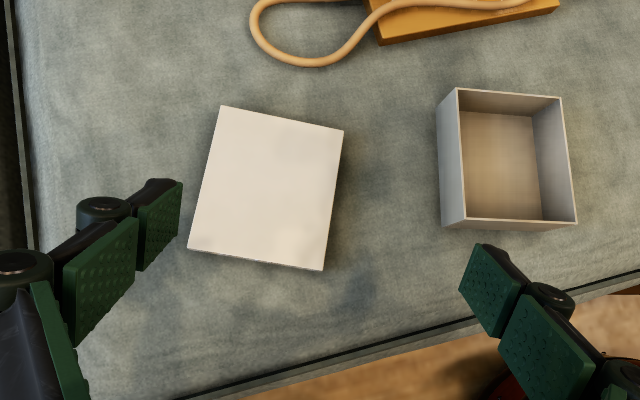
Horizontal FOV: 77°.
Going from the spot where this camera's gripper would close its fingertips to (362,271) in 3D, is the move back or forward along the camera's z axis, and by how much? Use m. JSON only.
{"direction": "forward", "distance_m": 0.151}

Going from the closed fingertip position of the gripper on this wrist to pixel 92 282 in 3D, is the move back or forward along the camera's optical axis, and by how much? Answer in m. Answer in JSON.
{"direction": "back", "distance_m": 0.064}

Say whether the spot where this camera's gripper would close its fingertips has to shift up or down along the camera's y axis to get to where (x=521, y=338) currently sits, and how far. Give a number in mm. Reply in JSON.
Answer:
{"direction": "down", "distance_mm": 27}

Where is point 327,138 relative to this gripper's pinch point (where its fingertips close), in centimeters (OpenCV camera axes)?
(0.3, -6.8, 15.3)

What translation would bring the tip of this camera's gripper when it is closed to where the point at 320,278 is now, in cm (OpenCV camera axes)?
(-0.3, 4.3, 14.5)

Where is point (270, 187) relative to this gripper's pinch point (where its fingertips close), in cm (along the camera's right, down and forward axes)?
(-4.1, -2.8, 13.7)

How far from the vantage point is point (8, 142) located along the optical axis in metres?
0.350

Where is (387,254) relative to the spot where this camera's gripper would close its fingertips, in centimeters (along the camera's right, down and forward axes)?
(5.1, 2.6, 15.7)

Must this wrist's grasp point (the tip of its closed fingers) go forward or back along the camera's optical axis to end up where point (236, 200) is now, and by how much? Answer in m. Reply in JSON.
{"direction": "forward", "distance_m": 0.131}

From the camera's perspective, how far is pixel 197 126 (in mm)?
325

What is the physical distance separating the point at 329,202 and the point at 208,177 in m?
0.093

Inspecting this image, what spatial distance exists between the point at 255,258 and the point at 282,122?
0.357 feet

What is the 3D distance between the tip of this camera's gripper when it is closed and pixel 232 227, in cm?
14.3

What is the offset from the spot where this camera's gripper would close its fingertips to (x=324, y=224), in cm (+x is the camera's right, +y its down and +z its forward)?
(0.0, 0.0, 13.7)

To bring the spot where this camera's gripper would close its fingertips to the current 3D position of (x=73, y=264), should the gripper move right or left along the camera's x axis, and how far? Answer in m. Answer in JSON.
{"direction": "left", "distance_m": 0.063}

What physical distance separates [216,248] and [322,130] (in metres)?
0.123

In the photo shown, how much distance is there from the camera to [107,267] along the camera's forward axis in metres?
0.113

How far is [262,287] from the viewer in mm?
308

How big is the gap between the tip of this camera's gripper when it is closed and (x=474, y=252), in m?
0.064

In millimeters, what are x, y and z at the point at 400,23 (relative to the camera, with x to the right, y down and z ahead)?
(72, -157, 359)
